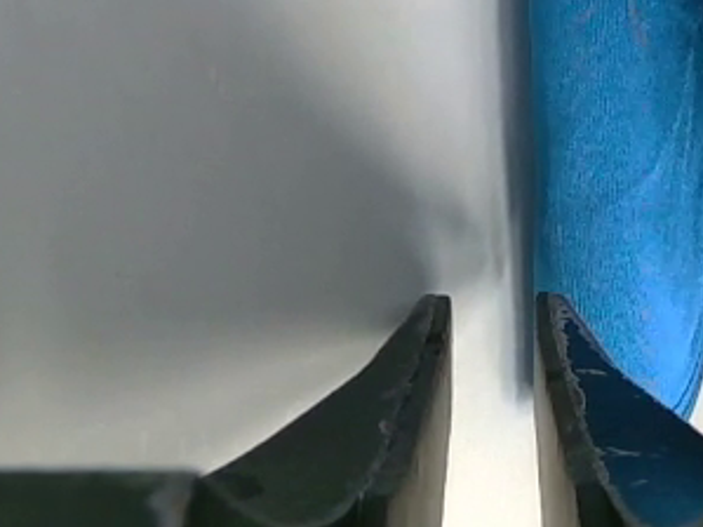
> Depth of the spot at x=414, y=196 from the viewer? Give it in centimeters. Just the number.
14.0
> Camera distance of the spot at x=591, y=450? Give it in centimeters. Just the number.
8.4
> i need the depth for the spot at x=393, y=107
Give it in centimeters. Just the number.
13.0
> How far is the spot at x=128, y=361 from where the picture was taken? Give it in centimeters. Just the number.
12.5
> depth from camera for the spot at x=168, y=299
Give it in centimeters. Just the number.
12.4
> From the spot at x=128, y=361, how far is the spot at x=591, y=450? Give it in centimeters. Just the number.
6.5
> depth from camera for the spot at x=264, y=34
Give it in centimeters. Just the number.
11.3
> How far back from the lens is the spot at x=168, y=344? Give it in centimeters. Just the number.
12.7
